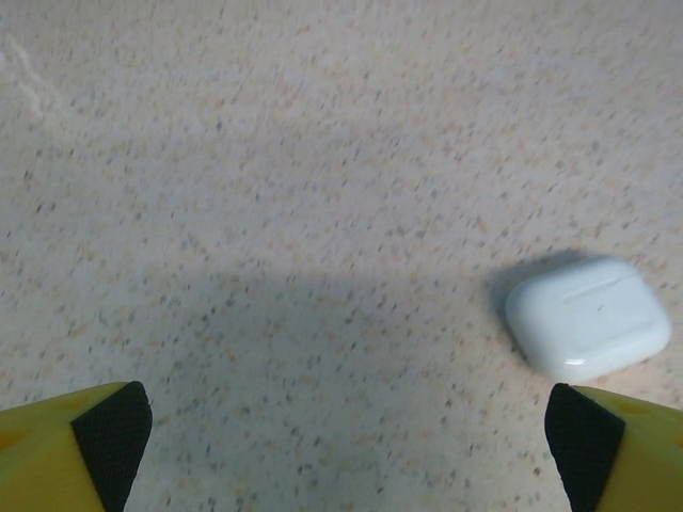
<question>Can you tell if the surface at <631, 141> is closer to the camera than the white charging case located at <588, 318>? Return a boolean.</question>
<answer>false</answer>
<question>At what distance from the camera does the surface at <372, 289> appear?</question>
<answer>18.8 cm</answer>
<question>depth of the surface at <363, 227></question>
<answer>20.4 cm</answer>
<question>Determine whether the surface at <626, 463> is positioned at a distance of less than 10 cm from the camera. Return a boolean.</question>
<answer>true</answer>
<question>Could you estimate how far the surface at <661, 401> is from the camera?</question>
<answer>16.4 cm</answer>
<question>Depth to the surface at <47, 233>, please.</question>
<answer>20.3 cm</answer>
